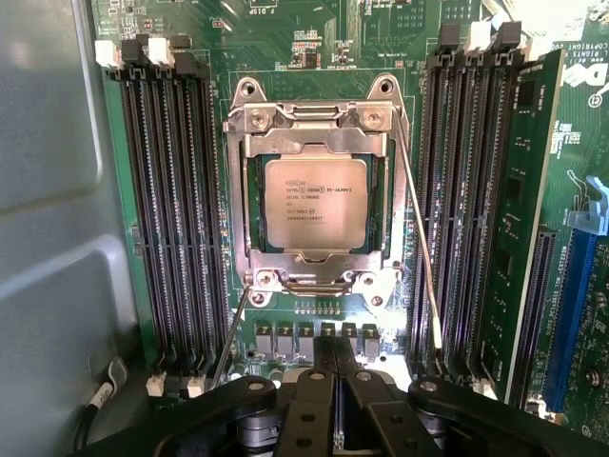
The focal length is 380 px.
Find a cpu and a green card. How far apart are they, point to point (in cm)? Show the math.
Cpu: pixel (316, 204), depth ≈ 15.8 cm
Green card: pixel (519, 219), depth ≈ 13.9 cm
Gap in the image plane ≈ 7.6 cm
Depth gap = 15.8 − 13.9 = 1.9 cm
Total distance = √(gap in the image plane² + depth gap²) = √(7.6² + 1.9²) = 7.8 cm
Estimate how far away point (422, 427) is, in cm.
7.8
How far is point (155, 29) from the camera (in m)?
0.151
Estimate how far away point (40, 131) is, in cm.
12.8
